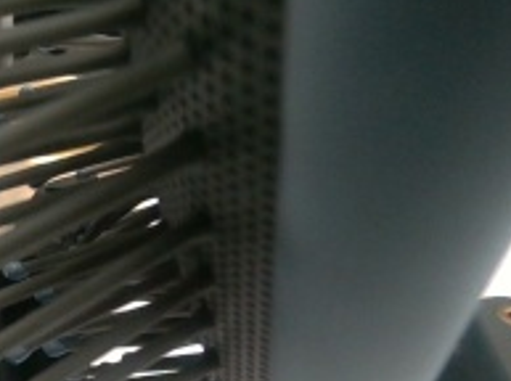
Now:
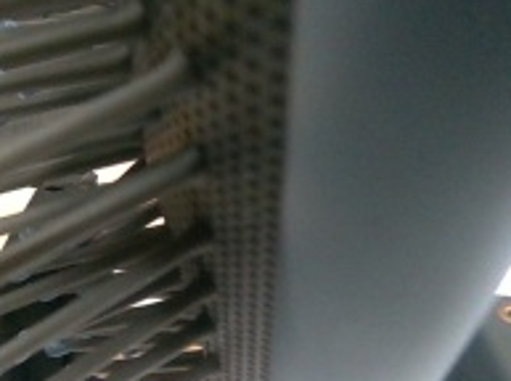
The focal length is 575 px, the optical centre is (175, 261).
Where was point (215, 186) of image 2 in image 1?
on the gripper
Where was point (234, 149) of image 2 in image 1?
on the gripper
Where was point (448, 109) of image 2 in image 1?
on the gripper
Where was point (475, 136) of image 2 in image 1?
on the gripper
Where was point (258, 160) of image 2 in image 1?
on the gripper
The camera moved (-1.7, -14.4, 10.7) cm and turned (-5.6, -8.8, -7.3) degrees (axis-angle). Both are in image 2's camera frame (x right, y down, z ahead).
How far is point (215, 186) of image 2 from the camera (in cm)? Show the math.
Match in image 1: it moves with the camera, so can't triangulate
Estimated depth ≈ 5.7 cm
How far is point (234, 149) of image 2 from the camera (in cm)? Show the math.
Match in image 1: it moves with the camera, so can't triangulate
Estimated depth ≈ 5.2 cm
